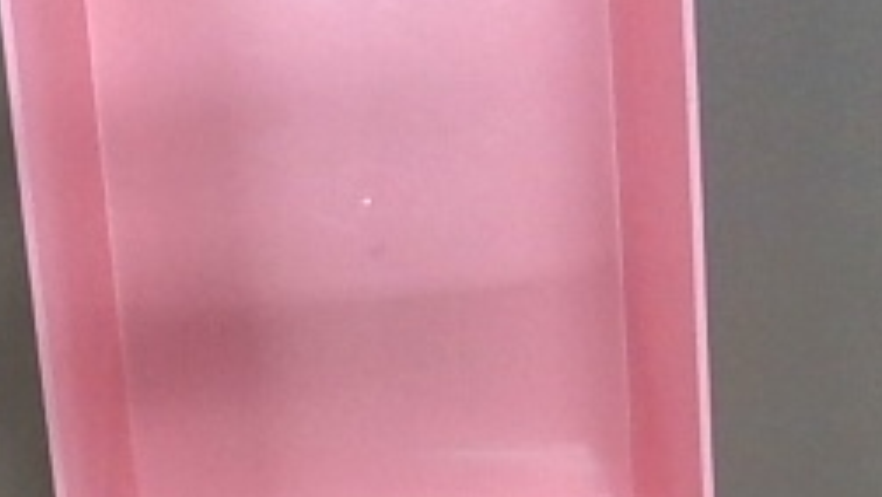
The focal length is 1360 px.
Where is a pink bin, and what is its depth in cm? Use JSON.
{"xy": [355, 110], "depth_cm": 57.5}
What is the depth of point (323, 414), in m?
0.594
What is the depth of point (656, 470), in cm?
55.6
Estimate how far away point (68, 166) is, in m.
0.532
